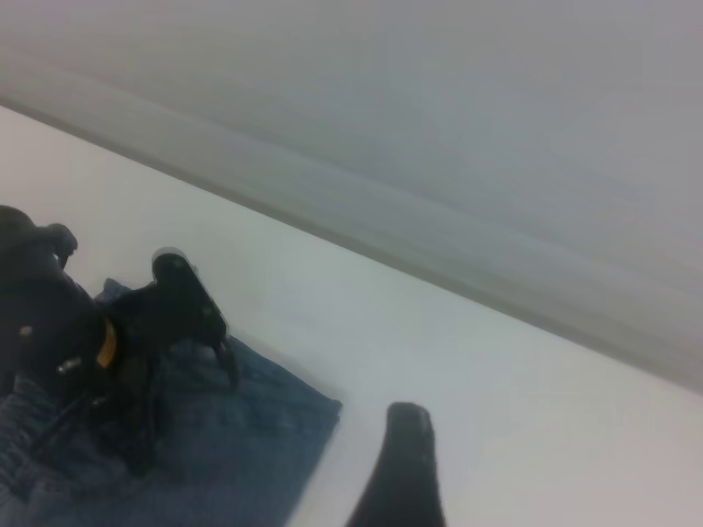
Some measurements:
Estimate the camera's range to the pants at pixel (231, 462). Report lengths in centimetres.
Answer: I'd estimate 56.6 centimetres.
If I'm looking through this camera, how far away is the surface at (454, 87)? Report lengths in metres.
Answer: Estimated at 0.557 metres.
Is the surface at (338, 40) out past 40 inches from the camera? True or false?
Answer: False
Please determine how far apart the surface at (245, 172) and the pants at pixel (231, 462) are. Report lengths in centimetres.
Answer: Estimated: 34.2 centimetres.
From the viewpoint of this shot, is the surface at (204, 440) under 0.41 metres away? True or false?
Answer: False
